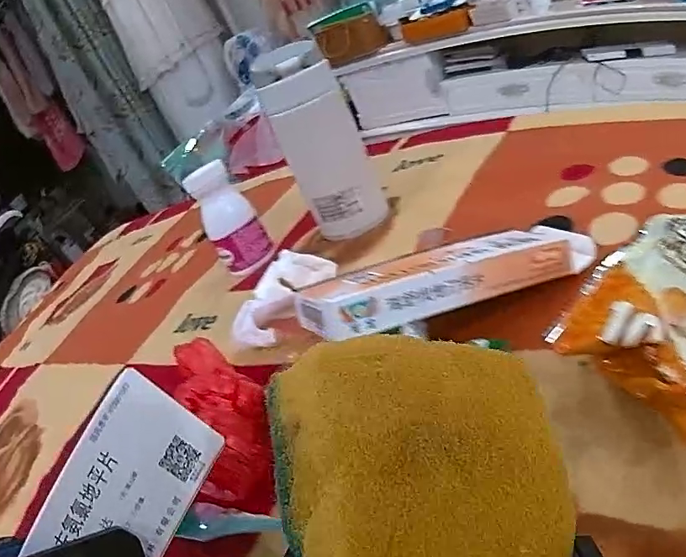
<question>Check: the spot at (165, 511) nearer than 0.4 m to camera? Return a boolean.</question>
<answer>true</answer>
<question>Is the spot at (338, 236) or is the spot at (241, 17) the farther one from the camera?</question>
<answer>My answer is the spot at (241, 17).</answer>
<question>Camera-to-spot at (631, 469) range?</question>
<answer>Roughly 0.167 m.</answer>
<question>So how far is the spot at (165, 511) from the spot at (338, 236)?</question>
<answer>It comes to 0.320 m.</answer>
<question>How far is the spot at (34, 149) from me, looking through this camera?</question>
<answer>Its depth is about 2.999 m.</answer>
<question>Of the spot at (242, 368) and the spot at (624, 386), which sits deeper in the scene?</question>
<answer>Looks like the spot at (242, 368).</answer>
